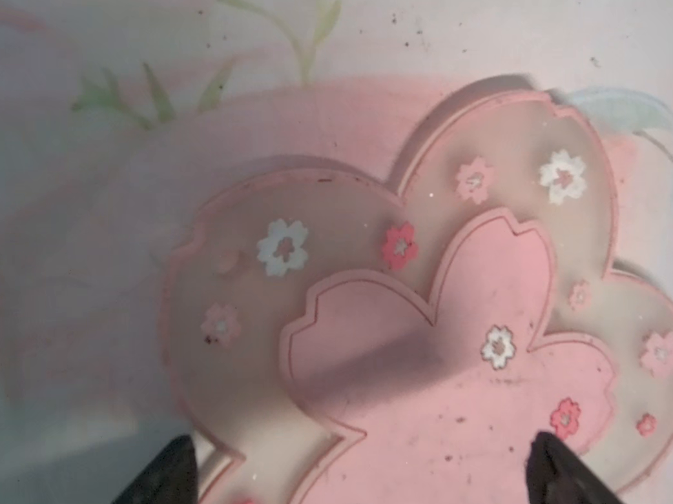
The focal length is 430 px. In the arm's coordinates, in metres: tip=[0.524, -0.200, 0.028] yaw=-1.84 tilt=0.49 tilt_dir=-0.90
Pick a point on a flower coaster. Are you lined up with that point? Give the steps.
Flower coaster: at (427, 316)
Where the gripper would land: (351, 409)
Offset right in the picture ≈ 0.020 m
Offset up in the picture ≈ 0.019 m
Picture right, in the arm's axes = (cos(yaw), sin(yaw)) = (cos(-1.84), sin(-1.84)) = (-0.266, -0.964)
Picture up, in the arm's axes = (-sin(yaw), cos(yaw)) = (0.964, -0.266)
Move = offset right * picture right + offset up * picture up = 0.020 * (-0.266, -0.964) + 0.019 * (0.964, -0.266) = (0.013, -0.024) m
New position = tip + move = (0.524, -0.200) + (0.013, -0.024) = (0.537, -0.224) m
Length of the move = sqrt(0.013^2 + (-0.024)^2) = 0.027 m
Lined up (within 0.02 m)? 0.027 >= 0.02, so no
